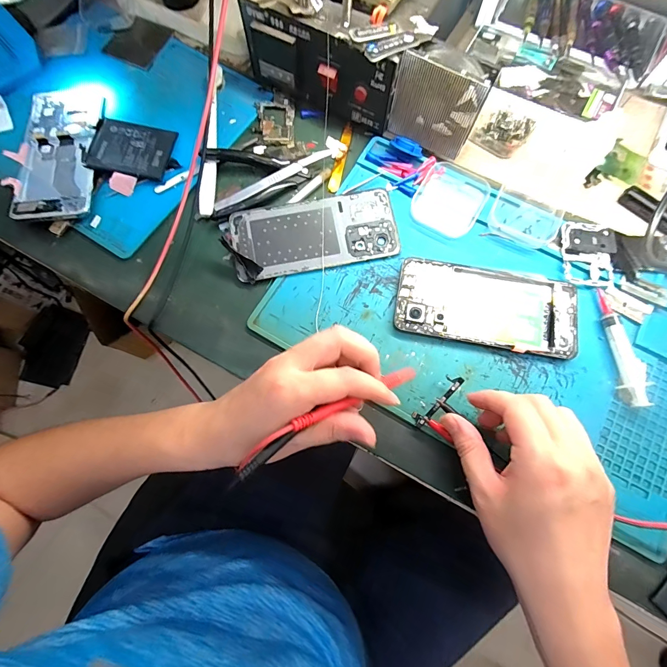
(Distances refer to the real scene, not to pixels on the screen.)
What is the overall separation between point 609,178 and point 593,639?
397 mm

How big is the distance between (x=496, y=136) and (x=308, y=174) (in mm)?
202

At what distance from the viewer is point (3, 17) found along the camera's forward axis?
377 mm

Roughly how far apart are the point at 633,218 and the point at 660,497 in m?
0.255

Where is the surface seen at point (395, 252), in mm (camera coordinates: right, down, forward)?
(59, -78, 335)

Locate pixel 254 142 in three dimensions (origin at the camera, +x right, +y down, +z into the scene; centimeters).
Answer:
(-8.4, -20.3, 37.1)

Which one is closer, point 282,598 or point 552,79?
point 282,598

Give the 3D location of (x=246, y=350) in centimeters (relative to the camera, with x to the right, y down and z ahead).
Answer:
(-8.0, 1.6, 31.8)

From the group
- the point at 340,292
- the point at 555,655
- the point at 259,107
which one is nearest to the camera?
the point at 555,655

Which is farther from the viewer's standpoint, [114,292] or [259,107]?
[259,107]

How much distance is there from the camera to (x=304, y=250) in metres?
0.333

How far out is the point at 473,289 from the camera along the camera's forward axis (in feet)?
1.047

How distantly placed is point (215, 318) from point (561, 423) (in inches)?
11.39

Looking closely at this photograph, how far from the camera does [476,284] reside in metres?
0.320

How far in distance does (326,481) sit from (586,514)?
1.231 feet

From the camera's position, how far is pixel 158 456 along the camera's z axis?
0.251 metres

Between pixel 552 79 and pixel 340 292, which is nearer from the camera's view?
pixel 340 292

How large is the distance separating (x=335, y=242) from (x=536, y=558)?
0.922 ft

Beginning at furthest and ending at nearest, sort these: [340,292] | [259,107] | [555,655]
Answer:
[259,107], [340,292], [555,655]

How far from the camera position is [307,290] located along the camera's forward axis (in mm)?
327

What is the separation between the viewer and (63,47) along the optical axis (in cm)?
39.8

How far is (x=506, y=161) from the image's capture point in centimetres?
37.3

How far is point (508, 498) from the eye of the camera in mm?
219
